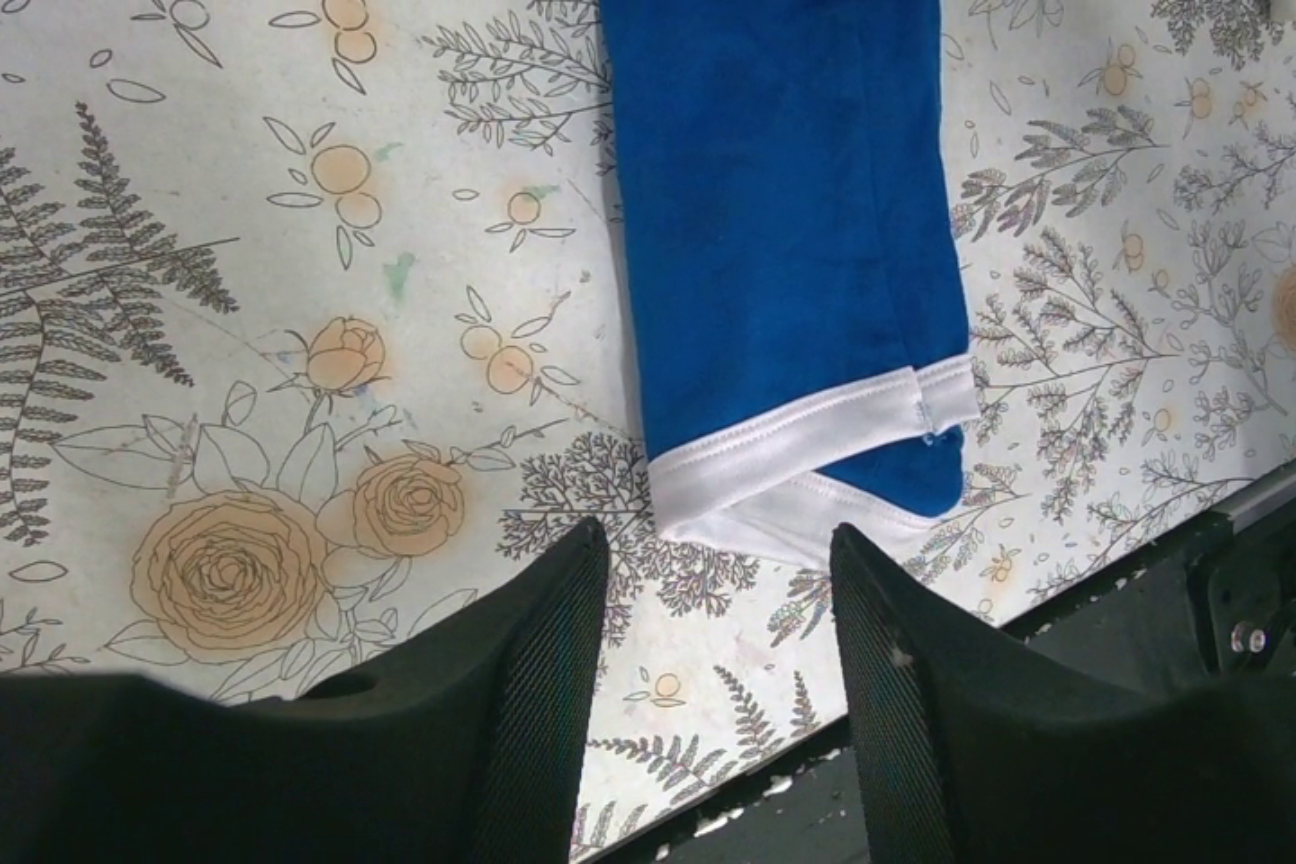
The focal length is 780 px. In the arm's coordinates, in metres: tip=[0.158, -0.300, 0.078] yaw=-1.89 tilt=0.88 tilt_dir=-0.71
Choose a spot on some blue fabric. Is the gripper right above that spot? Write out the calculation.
Blue fabric: at (794, 287)
Going straight down, the gripper lands at: (614, 488)
Gap right in the picture ≈ 0.049 m
Gap up in the picture ≈ 0.057 m
Picture right, in the arm's axes = (cos(yaw), sin(yaw)) = (cos(-1.89), sin(-1.89)) = (-0.314, -0.949)
Picture up, in the arm's axes = (-sin(yaw), cos(yaw)) = (0.949, -0.314)
Move = gap right * picture right + gap up * picture up = 0.049 * (-0.314, -0.949) + 0.057 * (0.949, -0.314) = (0.039, -0.064) m
New position = tip + move = (0.158, -0.300) + (0.039, -0.064) = (0.197, -0.364) m
Length of the move = sqrt(0.039^2 + (-0.064)^2) = 0.075 m
Lined up (within 0.02 m)? 0.075 >= 0.02, so no
